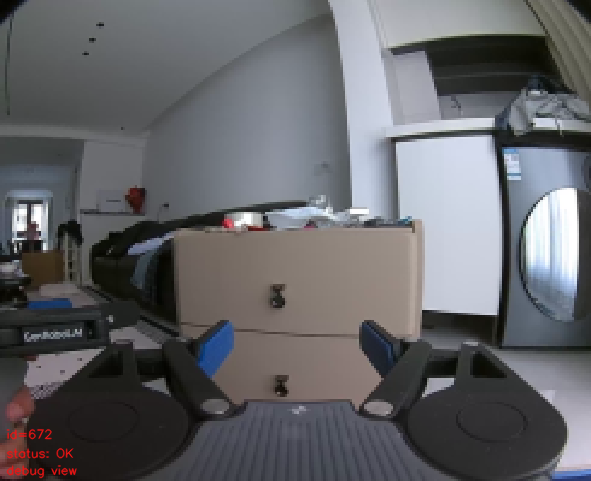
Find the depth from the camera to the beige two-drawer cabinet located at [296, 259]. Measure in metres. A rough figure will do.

0.4 m

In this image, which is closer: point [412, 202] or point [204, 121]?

Point [412, 202]

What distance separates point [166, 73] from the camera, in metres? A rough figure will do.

2.3 m

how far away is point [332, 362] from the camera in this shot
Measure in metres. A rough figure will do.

0.4 m

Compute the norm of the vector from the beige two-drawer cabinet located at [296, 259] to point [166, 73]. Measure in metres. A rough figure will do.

3.2 m

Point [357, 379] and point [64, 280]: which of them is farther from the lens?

Point [64, 280]

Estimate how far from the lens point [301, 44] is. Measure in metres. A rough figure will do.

1.8 m

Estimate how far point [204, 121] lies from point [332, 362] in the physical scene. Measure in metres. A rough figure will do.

3.1 m

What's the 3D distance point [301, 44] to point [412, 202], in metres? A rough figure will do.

1.9 m

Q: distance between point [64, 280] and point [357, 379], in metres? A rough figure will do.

3.8 m

